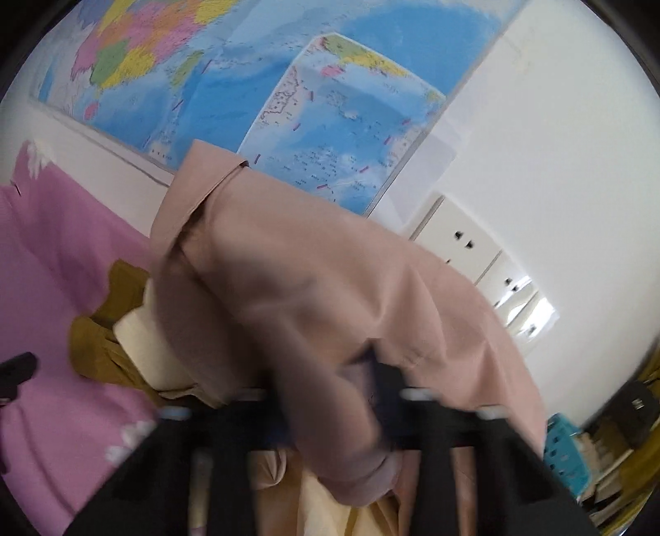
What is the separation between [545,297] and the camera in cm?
27.0

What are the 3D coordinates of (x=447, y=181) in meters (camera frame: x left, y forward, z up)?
(-0.114, 0.215, 0.098)

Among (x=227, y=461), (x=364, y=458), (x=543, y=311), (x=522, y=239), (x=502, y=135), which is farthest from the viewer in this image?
(x=543, y=311)

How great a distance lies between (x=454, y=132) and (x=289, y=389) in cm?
24.9

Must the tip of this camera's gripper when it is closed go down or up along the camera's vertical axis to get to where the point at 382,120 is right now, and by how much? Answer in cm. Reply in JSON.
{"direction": "up", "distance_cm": 18.3}

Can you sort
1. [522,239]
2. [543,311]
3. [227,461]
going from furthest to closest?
[543,311]
[522,239]
[227,461]

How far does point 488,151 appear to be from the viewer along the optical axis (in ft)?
0.64

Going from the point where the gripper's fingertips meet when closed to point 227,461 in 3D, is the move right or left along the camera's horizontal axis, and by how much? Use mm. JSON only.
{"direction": "left", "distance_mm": 27}

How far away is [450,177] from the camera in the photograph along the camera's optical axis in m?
0.21

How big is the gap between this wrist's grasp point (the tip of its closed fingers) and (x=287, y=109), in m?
0.21

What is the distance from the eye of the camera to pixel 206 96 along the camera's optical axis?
179 mm

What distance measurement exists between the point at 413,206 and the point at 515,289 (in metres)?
0.18

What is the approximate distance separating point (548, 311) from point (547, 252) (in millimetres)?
112

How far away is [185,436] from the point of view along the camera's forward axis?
0.05m

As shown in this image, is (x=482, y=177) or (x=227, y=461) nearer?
(x=227, y=461)

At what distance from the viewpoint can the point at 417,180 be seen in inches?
8.54

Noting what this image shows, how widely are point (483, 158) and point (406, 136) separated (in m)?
0.08

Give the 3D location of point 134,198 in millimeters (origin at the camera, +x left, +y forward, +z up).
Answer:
(202, 190, 85)

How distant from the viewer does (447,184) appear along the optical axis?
0.709 ft

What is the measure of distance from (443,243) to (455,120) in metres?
0.13

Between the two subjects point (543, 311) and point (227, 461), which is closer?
point (227, 461)

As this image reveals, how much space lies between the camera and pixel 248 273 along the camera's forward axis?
0.11 meters

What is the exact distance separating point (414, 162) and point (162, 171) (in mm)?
263

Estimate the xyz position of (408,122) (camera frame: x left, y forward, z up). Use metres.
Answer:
(-0.071, 0.190, 0.146)

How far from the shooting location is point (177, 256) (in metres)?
0.12

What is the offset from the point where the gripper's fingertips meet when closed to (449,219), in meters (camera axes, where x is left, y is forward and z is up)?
(-0.118, 0.100, 0.099)

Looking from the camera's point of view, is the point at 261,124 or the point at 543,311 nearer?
the point at 261,124
